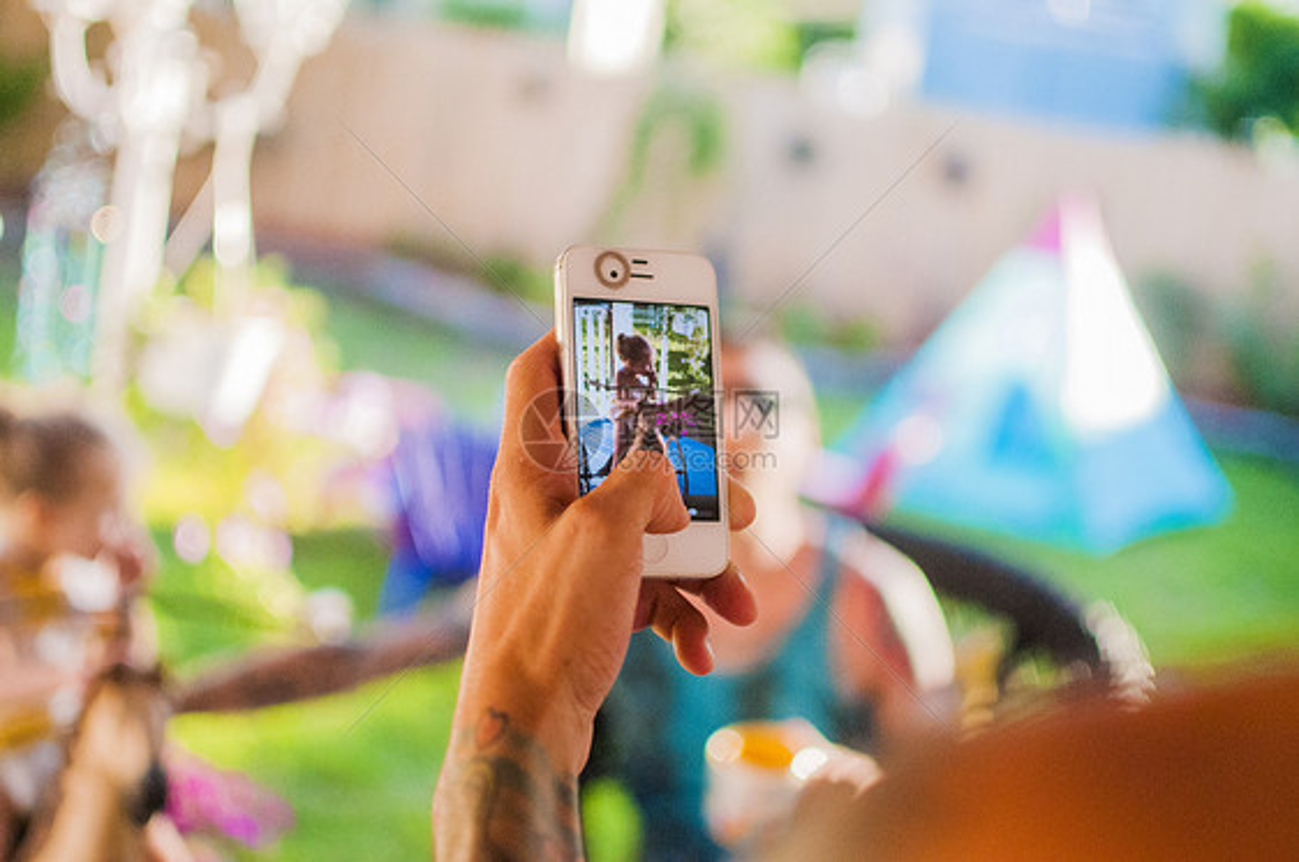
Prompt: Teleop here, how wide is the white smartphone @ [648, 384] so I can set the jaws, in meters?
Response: 0.054 meters.

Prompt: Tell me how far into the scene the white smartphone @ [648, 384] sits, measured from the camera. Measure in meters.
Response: 0.570 meters.

